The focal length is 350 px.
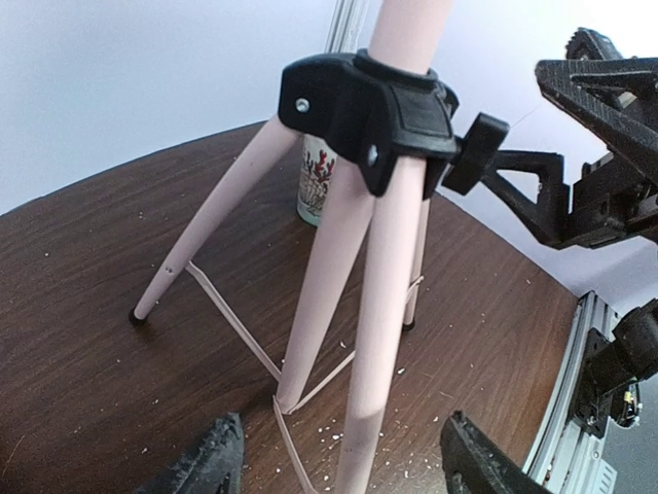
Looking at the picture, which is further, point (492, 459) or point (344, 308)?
point (344, 308)

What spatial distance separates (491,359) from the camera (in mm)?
386

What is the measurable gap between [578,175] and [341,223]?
0.559 meters

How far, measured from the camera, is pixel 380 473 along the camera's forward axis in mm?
268

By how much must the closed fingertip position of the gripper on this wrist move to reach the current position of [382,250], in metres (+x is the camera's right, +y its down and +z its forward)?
(0.012, -0.054, 0.003)

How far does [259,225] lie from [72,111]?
333 mm

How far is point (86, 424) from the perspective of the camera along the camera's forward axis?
22.6cm

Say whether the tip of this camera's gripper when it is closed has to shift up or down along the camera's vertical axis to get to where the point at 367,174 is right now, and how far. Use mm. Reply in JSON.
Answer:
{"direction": "up", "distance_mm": 77}

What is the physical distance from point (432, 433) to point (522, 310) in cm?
25.8

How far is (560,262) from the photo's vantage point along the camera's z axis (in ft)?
1.831

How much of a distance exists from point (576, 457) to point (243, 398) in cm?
39.1

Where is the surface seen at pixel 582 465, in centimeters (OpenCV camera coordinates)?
(29.4, 25.2, 29.4)

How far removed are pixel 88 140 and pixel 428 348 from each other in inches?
22.02

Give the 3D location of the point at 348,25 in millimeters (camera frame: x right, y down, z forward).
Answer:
(20, -501, 634)

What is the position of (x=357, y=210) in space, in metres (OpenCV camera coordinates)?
(0.007, -0.018, 0.133)

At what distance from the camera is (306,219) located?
0.479m

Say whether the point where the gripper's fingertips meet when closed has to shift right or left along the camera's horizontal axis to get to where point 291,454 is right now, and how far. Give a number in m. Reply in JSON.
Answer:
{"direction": "left", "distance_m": 0.041}

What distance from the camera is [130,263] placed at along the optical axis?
1.171ft

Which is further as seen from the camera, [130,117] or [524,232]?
[524,232]

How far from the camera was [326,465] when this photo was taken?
0.866 feet

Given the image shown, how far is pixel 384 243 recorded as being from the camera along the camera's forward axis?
0.096 meters

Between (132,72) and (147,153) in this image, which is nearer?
(132,72)

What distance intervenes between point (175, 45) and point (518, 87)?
57.2 cm

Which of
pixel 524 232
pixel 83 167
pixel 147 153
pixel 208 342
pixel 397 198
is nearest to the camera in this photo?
pixel 397 198

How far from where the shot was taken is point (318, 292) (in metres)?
0.168

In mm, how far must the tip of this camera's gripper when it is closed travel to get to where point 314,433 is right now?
219

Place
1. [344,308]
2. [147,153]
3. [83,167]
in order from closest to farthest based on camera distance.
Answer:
1. [344,308]
2. [83,167]
3. [147,153]
